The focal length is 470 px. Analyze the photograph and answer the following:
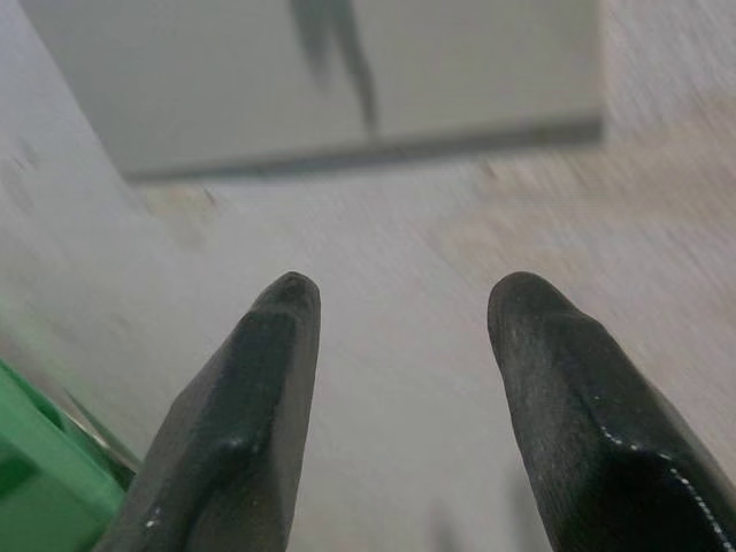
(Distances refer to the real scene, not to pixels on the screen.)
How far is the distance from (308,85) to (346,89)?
0.017 meters

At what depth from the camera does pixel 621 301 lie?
15.1 cm

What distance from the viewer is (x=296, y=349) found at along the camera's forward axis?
0.226 feet

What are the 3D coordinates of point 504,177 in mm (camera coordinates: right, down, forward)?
(44, -30, 149)

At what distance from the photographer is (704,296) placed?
0.445ft

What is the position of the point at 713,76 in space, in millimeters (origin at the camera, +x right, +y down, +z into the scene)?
(79, -45, 107)

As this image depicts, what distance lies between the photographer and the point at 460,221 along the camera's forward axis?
0.168 m

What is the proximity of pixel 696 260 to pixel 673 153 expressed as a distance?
0.033 metres

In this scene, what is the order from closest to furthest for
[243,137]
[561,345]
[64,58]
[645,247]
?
[561,345]
[645,247]
[243,137]
[64,58]

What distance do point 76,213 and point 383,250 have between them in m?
0.304

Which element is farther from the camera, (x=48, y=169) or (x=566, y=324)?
(x=48, y=169)

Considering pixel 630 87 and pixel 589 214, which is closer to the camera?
pixel 630 87

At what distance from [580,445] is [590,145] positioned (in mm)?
95

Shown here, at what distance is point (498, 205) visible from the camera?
15.6cm

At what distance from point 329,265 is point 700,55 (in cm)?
15.7

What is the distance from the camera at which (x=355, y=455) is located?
1.100 ft

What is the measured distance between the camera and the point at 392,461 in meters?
0.307

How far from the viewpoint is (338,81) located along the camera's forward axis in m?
0.159

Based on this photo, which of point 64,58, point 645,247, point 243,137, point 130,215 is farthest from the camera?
point 130,215

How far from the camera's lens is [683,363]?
152 mm

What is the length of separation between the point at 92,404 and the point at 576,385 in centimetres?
104.7

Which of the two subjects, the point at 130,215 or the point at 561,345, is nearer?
the point at 561,345

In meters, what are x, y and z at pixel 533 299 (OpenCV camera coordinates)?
(0.030, 0.005, 0.086)
